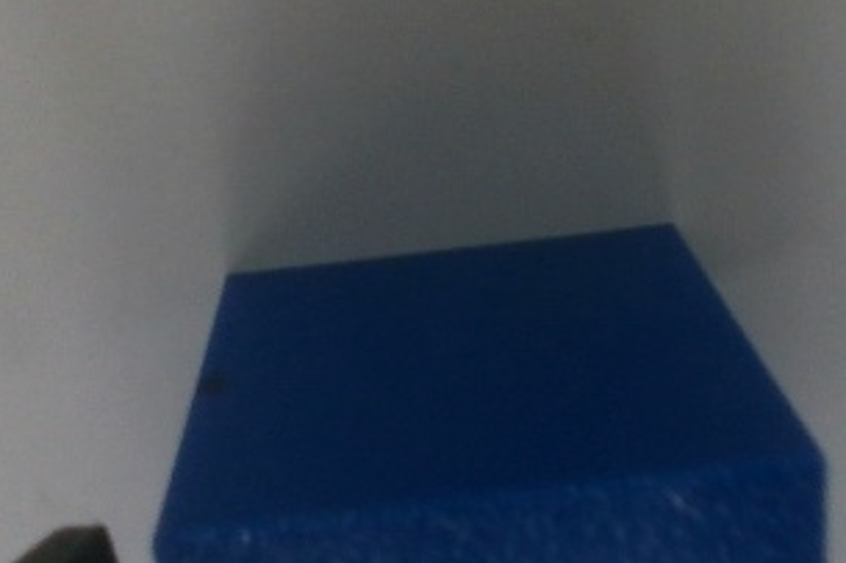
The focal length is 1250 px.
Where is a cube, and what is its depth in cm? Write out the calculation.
Position in the image: (489, 486)
Endpoints: (165, 508), (822, 508)
Size in pixels = 822 − 165 = 657 px
Actual size ≈ 4.6 cm
Depth = focal length × actual size ÷ size in pixels = 1250 × 4.6 ÷ 657 = 8.8 cm
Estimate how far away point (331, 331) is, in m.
0.116
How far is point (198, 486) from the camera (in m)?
0.089
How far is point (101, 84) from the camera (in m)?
0.124
